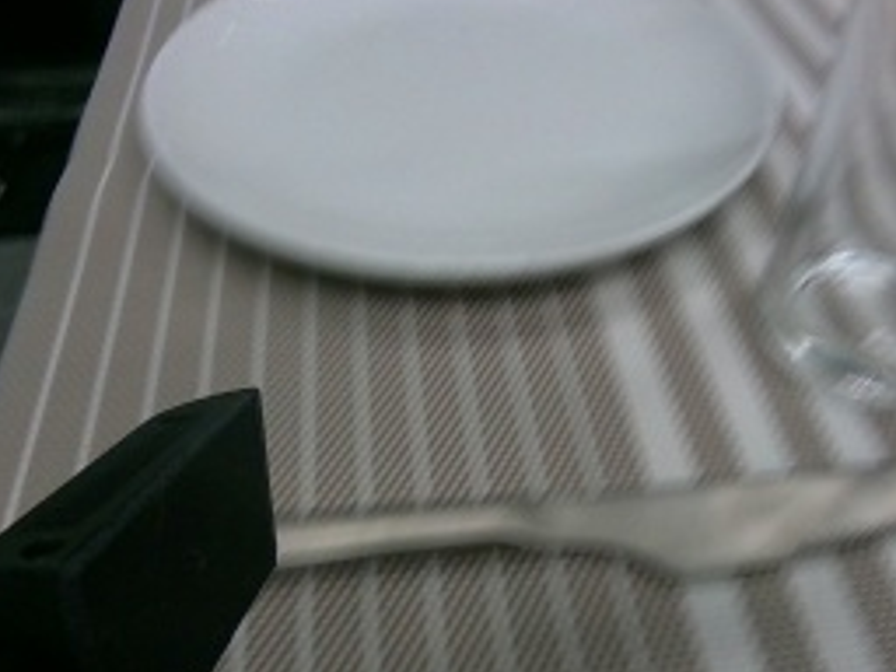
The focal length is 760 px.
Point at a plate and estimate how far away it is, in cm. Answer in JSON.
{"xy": [467, 117], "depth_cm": 25.9}
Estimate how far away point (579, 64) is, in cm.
27.9
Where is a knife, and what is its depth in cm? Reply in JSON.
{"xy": [666, 526], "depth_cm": 16.3}
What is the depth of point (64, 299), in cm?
20.6
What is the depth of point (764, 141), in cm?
22.6
